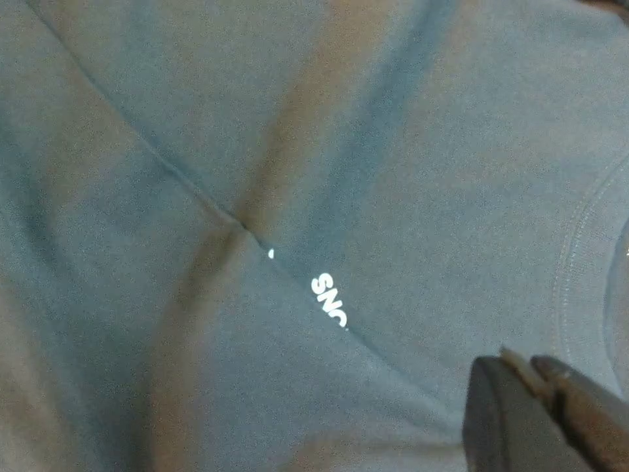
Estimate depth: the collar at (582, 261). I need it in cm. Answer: 26.6
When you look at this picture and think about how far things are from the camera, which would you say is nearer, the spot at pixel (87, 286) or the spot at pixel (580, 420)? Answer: spot at pixel (580, 420)
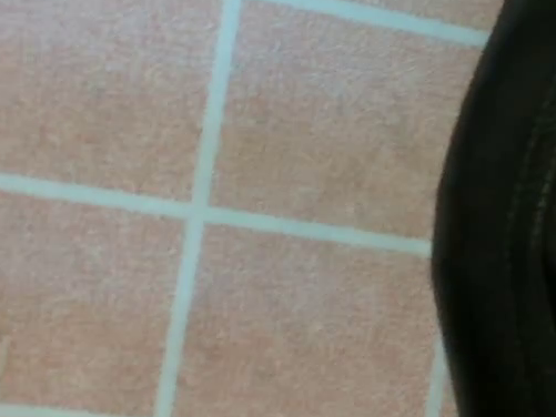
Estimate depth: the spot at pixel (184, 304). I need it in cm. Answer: 18.3
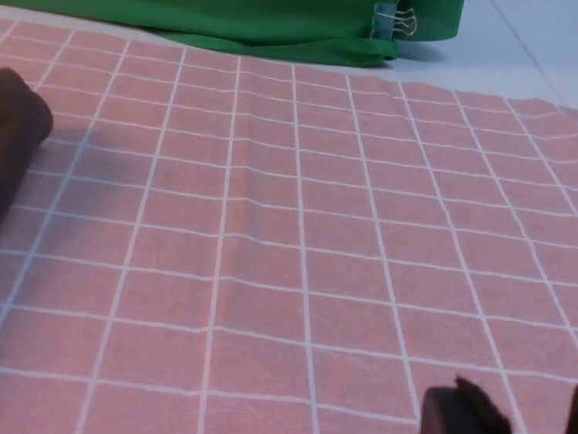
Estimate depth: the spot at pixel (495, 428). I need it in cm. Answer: 9.5
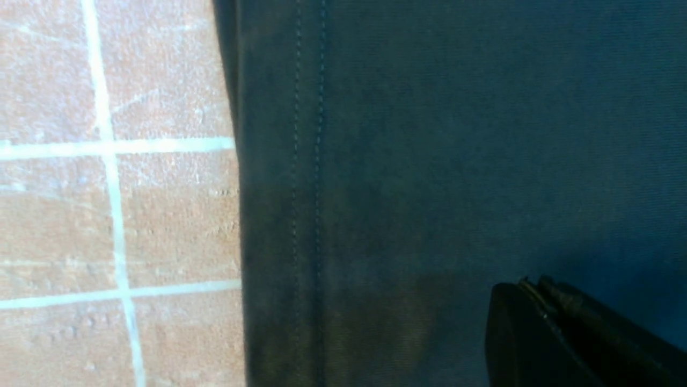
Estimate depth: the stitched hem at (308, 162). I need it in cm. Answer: 12.9
